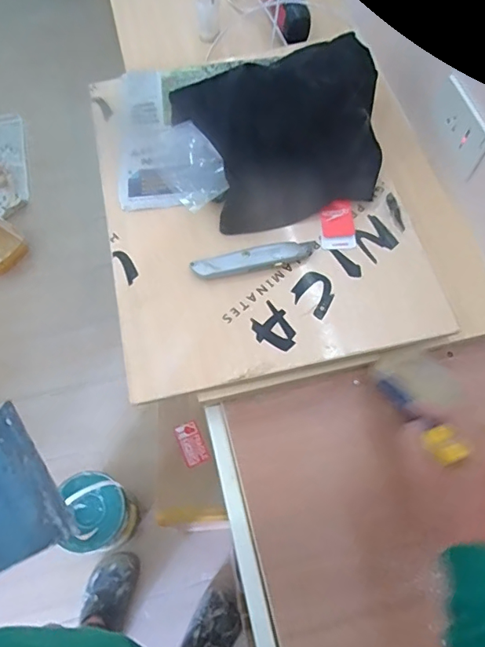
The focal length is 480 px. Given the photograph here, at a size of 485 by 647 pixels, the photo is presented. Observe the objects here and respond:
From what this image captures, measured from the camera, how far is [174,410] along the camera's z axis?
1004 mm

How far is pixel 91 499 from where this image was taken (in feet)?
3.516

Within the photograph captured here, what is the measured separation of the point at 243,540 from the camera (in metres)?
0.527

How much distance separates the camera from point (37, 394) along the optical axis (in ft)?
4.583

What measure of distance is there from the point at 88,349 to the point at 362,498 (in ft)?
3.567

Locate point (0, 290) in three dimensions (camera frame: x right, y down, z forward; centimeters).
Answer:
(-78.9, -10.9, 155.6)

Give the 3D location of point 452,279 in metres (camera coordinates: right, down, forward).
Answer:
(0.282, -0.059, 0.641)

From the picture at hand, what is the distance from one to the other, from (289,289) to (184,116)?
11.48 inches

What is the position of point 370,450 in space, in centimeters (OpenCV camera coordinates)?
(14.7, 14.7, 55.2)

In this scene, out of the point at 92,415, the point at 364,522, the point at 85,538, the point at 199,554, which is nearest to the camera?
the point at 364,522

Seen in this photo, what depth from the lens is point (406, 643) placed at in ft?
1.525

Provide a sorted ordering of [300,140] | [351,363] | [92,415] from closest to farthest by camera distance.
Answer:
[351,363], [300,140], [92,415]

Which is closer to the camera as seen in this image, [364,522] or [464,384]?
[364,522]

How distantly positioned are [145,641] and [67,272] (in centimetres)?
107.2

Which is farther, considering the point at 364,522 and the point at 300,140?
the point at 300,140

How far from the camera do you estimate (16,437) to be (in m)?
0.462

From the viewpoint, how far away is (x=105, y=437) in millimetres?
1320

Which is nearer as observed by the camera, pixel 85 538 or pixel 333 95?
pixel 333 95

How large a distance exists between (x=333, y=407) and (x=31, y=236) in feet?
4.608

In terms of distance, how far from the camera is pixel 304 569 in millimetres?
509

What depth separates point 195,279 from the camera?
0.608m

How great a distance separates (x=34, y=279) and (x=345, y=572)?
54.64 inches

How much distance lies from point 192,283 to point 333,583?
37.6 cm
